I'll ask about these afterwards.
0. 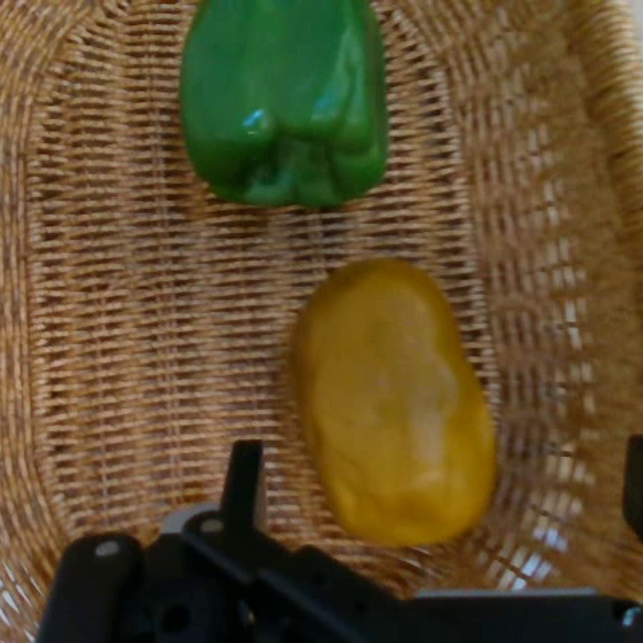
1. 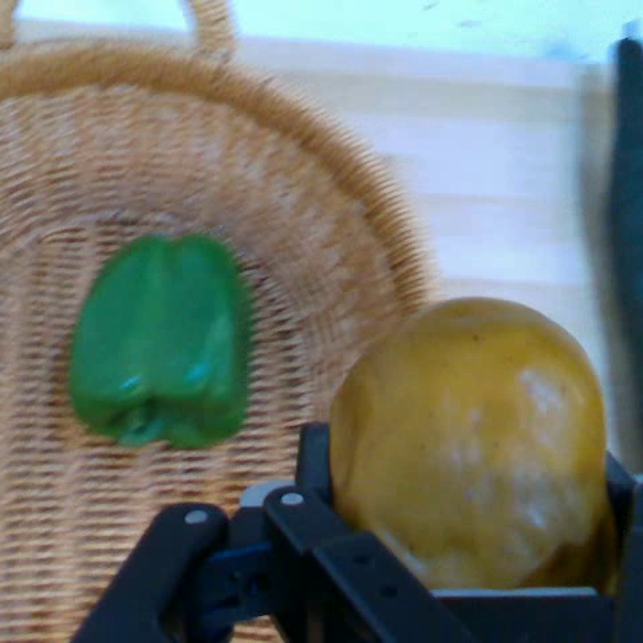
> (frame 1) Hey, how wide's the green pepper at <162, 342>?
about 2.8 in
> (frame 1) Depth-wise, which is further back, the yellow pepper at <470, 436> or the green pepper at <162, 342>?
the green pepper
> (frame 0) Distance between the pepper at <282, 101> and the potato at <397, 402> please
about 4.0 in
